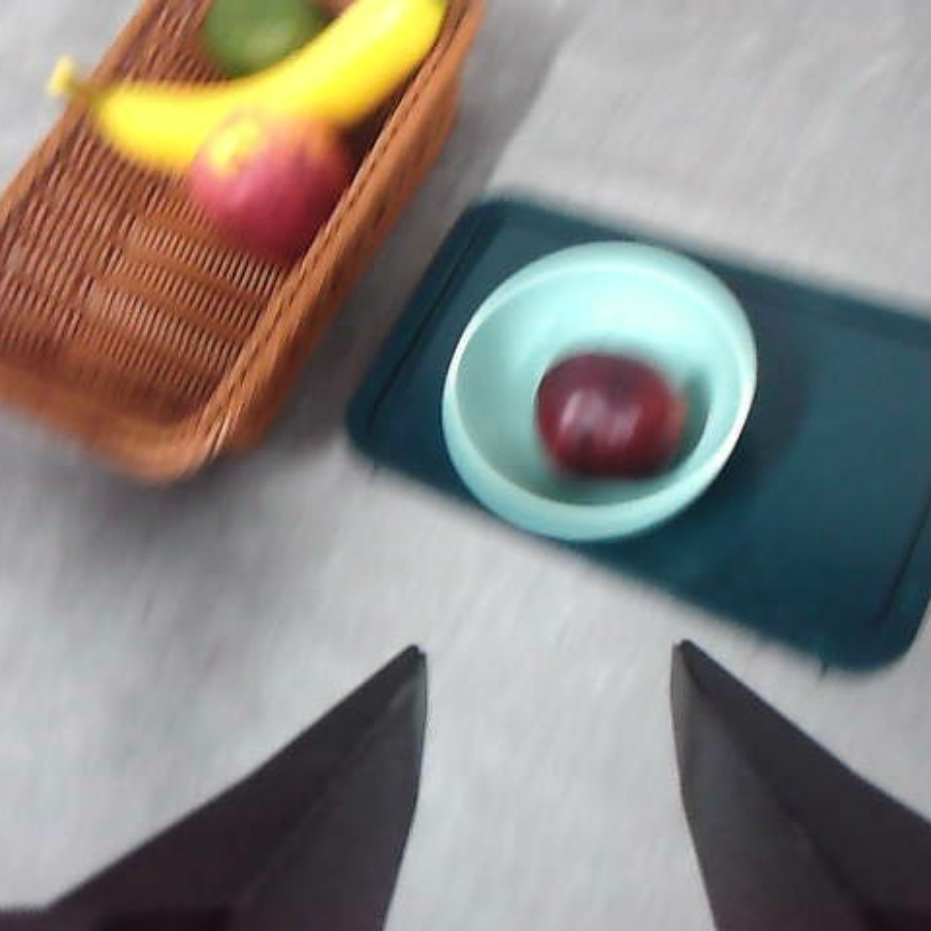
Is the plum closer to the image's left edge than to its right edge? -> No.
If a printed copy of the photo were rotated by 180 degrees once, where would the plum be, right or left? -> Left.
